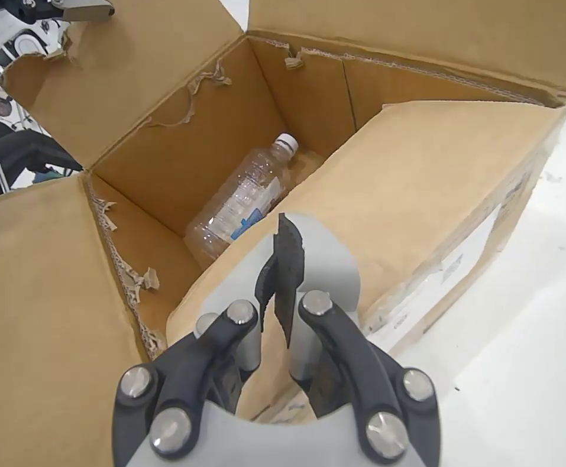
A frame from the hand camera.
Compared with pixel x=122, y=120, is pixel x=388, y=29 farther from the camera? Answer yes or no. No
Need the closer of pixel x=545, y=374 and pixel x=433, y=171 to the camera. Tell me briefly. Pixel x=433, y=171, I think.
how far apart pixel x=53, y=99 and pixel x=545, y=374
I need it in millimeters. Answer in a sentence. It comes to 495 mm.
